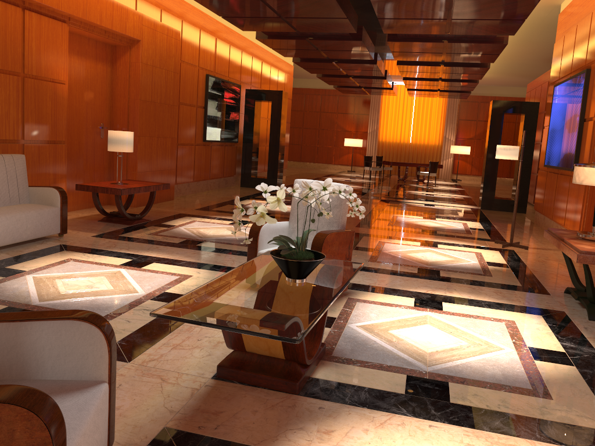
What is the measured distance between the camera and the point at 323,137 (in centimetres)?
2435

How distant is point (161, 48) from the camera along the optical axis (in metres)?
8.96

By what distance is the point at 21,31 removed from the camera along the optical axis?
6.11 m

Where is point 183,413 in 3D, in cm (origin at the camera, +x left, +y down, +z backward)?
(54, 100, -244)

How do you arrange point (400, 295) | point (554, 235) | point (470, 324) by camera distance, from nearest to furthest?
point (470, 324) < point (400, 295) < point (554, 235)

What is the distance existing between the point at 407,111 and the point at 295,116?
5.22 m

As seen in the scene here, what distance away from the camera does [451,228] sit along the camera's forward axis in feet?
28.6

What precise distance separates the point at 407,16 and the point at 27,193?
19.1 feet

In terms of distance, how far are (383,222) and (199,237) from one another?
359cm

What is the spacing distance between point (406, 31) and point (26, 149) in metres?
6.19

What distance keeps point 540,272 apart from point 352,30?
5.26 meters

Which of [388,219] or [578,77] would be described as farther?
[388,219]

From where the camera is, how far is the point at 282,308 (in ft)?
8.32

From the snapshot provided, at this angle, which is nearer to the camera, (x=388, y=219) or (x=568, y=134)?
(x=568, y=134)

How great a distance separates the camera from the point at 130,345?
10.4ft

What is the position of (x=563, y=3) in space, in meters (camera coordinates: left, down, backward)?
(-4.91, -3.66, -9.49)

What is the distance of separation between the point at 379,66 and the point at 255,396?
1187 cm

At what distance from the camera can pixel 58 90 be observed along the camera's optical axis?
22.4ft

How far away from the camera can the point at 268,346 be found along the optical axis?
2800 mm

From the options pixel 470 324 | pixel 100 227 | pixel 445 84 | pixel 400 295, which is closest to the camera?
pixel 470 324

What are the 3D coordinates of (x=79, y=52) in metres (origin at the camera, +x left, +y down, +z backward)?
(3.25, -2.24, -7.70)

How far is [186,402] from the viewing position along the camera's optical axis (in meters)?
2.54

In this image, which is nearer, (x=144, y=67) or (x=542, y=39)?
(x=144, y=67)
